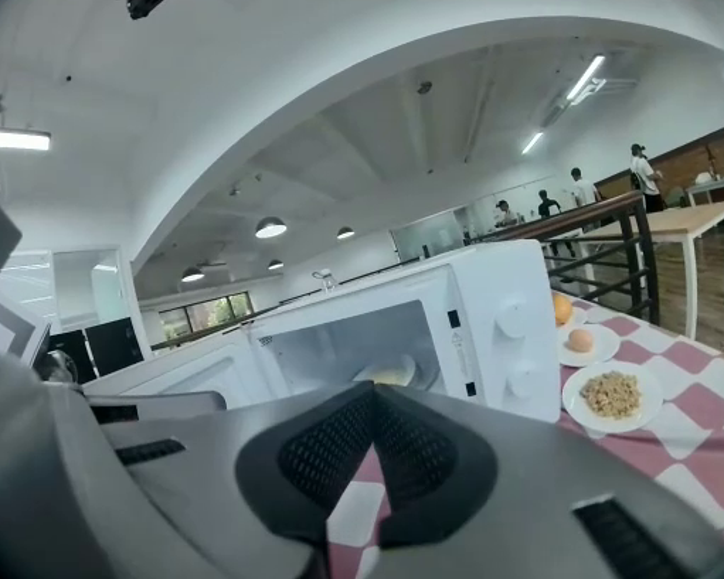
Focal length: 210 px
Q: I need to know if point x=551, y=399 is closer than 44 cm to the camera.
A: yes
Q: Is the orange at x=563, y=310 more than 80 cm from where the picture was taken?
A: no
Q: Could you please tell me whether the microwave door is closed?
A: No, it's open.
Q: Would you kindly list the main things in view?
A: Microwave, gripper, plates of food, checkered tablecloth, tables, railing, ceiling lights, people
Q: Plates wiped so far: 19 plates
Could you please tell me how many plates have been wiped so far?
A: 19 plates
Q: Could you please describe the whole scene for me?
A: A gripper points towards an open white microwave on a table with a red and white checkered cloth. Beside the microwave are plates of food and a round orange item. Behind it is a large white room with an arch, hanging lights, a dark railing and several people in the background.
